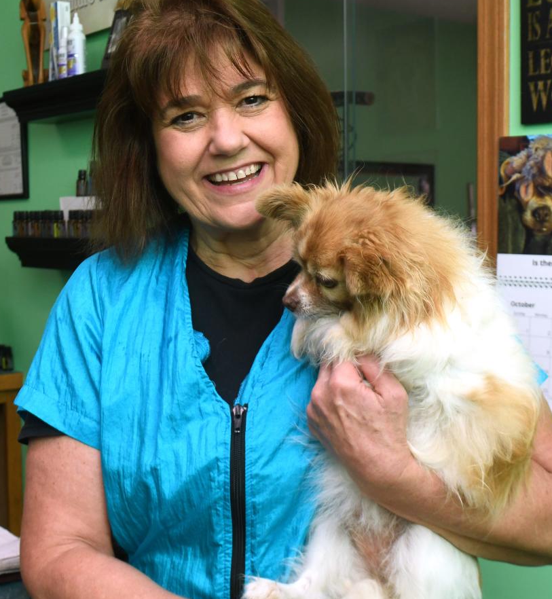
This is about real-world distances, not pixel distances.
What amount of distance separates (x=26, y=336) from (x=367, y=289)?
3235 mm

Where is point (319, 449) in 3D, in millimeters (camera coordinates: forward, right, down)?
(1480, 80, 277)

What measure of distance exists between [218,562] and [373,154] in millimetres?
1798

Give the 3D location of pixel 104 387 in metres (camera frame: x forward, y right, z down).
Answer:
(1.52, -0.33, 0.17)

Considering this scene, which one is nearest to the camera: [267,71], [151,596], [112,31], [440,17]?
[151,596]

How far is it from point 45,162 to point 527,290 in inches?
106

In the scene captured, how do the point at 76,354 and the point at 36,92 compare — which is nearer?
the point at 76,354

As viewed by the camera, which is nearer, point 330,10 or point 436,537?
point 436,537

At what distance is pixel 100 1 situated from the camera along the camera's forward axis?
354cm

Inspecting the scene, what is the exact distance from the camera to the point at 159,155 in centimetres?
166

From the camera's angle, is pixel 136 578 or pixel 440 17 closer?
pixel 136 578

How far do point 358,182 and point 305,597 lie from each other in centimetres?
170

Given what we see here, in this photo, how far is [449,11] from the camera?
8.52 ft

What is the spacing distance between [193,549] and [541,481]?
647 mm

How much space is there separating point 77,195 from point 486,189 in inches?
78.8

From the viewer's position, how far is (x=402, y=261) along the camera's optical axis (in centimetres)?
133

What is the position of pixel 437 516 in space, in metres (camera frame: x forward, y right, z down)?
(1.37, 0.28, 0.37)

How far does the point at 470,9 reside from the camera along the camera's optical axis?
2463 mm

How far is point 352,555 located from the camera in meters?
1.50

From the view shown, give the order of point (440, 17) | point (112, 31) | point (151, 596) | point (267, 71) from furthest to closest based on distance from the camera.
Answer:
point (112, 31) → point (440, 17) → point (267, 71) → point (151, 596)

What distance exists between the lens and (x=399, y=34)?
9.49 ft

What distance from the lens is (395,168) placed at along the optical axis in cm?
281

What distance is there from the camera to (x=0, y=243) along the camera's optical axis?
14.6ft
